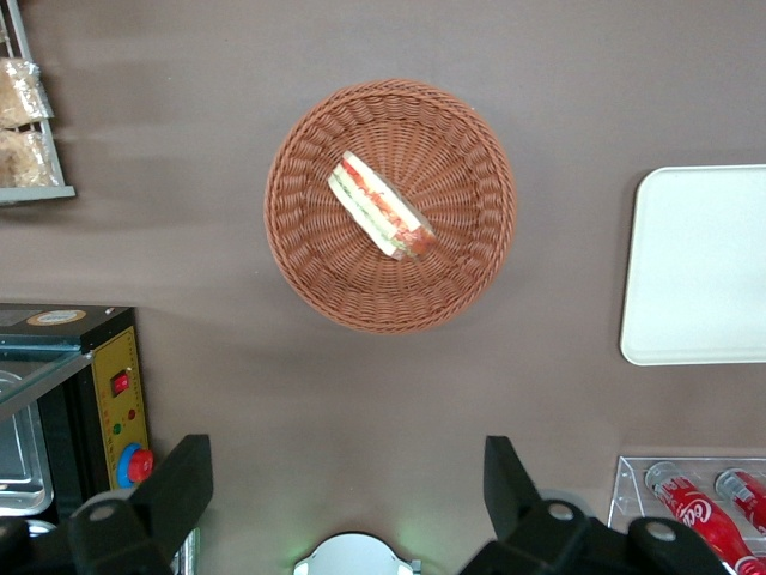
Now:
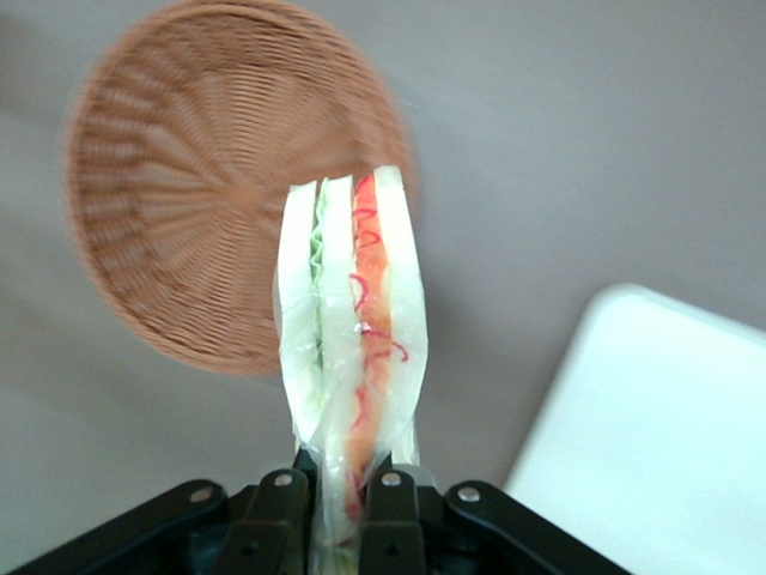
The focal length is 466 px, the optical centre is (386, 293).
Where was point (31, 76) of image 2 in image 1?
[204, 191]
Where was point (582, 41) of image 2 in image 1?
[571, 25]
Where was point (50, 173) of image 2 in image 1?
[239, 251]
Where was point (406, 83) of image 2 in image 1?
[466, 96]
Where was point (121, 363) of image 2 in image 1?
[334, 360]
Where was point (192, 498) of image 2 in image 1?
on the gripper
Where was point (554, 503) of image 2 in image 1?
[653, 326]
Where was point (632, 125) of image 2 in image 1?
[621, 66]
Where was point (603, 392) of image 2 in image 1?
[660, 242]
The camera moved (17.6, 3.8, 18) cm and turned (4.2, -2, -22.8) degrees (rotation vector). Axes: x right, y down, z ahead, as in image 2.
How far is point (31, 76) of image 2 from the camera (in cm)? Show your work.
Match in image 1: (204, 191)
Lens distortion: small
Without the rotation = (204, 191) rotated by (-4.2, 2, 22.8) degrees = (270, 169)
Parallax in x = 270 - 31 = 239 px
Pixels from centre = 270 - 386 = -116 px
Depth = (focal length * move right - pixels from centre * move ahead) / parallax = (466 * 17.6 - (-116) * 18) / 239 = (8201.6 - (-2088)) / 239 = 10289.6 / 239 = 43.1 cm
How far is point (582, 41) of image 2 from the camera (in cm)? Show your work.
Match in image 1: (571, 25)
Lens distortion: small
Without the rotation = (571, 25) rotated by (-4.2, 2, 22.8) degrees = (666, 156)
Parallax in y = 156 - 41 = 115 px
Pixels from centre = 156 - 293 = -137 px
Depth = (focal length * move down - pixels from centre * move ahead) / parallax = (466 * 3.8 - (-137) * 18) / 115 = (1770.8 - (-2466)) / 115 = 4236.8 / 115 = 36.8 cm
